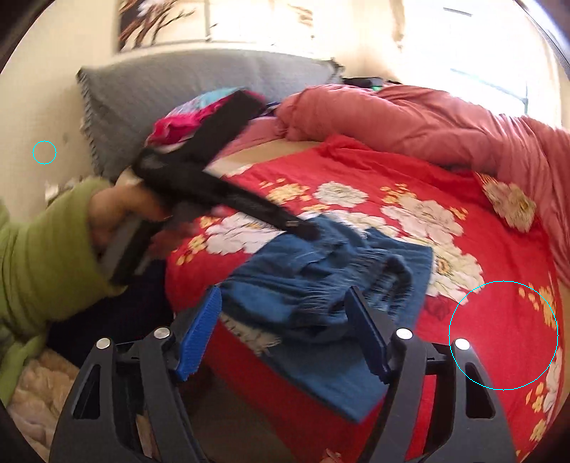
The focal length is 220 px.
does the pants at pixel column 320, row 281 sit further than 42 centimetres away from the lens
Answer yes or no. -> No.
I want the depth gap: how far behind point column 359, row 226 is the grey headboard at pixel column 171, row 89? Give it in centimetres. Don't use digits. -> Forty-eight centimetres.
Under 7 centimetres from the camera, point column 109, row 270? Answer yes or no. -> No.
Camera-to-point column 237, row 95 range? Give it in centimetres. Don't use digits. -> Fifteen centimetres.
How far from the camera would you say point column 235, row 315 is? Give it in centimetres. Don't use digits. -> Twenty centimetres.
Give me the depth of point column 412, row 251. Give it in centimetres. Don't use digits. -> Twenty-five centimetres.
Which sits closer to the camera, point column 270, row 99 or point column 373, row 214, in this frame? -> Point column 373, row 214.
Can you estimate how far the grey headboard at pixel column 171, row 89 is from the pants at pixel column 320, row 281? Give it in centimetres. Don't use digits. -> One hundred eighteen centimetres.
